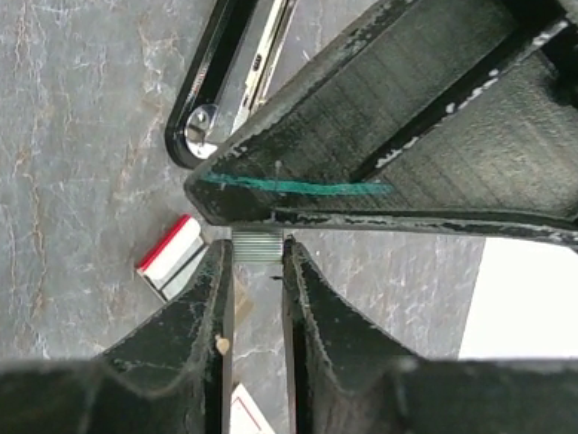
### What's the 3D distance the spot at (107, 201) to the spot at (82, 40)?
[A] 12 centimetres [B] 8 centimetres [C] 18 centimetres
B

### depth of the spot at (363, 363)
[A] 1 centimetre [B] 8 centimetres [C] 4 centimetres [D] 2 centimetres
B

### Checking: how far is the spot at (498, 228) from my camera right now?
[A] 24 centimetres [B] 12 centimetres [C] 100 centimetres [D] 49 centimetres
B

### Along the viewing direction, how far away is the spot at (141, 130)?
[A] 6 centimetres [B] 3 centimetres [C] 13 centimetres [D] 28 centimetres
D

